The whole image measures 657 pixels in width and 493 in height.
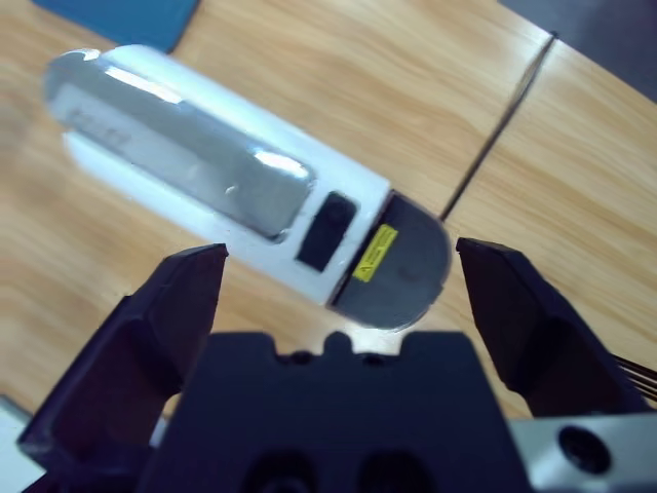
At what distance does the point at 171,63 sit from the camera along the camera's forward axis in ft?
0.635

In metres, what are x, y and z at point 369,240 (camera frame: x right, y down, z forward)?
(0.024, -0.015, 0.229)

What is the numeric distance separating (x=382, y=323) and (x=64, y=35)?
1.796 feet

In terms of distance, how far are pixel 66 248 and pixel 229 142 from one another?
375 millimetres

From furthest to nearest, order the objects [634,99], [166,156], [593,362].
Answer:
[634,99] → [166,156] → [593,362]

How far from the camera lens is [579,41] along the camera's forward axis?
15.24 inches

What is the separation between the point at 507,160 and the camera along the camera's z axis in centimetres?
38.7

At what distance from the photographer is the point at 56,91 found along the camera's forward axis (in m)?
0.171

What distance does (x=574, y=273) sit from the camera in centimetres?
39.4

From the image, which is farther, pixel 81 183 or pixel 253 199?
pixel 81 183

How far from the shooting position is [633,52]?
39.5 cm

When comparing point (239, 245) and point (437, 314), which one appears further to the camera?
point (437, 314)

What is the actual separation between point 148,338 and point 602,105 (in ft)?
1.770

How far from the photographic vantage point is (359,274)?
23.1 cm

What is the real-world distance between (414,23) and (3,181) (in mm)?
582

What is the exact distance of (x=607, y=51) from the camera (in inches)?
15.42

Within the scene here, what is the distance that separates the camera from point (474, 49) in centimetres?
38.0

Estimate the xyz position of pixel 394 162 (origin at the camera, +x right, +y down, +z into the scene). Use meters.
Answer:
(0.074, -0.125, 0.389)

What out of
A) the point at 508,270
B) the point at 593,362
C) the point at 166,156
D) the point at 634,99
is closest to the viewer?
the point at 593,362

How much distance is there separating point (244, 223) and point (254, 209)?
1.1 cm

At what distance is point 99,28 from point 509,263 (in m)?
0.552

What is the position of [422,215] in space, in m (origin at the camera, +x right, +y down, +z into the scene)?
(0.064, -0.034, 0.227)

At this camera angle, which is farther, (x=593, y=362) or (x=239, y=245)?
(x=239, y=245)
